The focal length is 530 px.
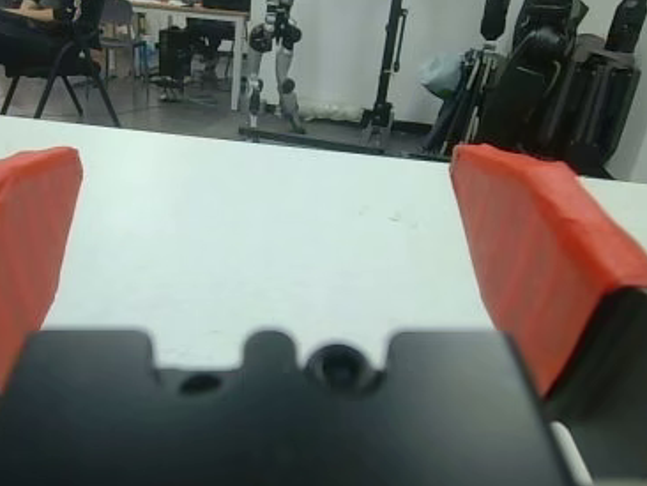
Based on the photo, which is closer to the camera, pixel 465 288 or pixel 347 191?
pixel 465 288

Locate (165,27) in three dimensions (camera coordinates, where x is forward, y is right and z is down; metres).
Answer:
(4.061, -1.276, -1.748)

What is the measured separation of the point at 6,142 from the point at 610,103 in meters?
2.44

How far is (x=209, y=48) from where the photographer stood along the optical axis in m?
4.09

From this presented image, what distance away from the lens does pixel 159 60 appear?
13.347ft

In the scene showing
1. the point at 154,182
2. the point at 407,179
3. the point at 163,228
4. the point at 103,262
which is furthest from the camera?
the point at 407,179

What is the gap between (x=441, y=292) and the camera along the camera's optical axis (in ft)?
1.24

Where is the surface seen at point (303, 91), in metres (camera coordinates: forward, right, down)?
(3.663, -0.143, -1.072)

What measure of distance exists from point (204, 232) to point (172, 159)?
19.3 centimetres

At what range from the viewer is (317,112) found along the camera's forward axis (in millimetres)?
3720

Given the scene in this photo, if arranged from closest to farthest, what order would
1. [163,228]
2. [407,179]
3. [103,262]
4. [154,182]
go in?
[103,262]
[163,228]
[154,182]
[407,179]

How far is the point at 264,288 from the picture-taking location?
0.35 metres

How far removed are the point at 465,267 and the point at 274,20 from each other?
324.2 centimetres

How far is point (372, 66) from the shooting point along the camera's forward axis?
357.0 centimetres

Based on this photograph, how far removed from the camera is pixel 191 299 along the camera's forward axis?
12.98 inches

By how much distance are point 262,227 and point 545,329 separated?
14.17 inches

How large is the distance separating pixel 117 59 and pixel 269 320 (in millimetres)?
4220

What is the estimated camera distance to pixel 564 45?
1772mm

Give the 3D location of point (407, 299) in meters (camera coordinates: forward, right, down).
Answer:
(0.363, 0.055, 0.037)

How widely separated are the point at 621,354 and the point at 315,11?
373.4 cm

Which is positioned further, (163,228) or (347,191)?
(347,191)

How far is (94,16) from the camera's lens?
2.68 m

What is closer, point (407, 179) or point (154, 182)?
point (154, 182)
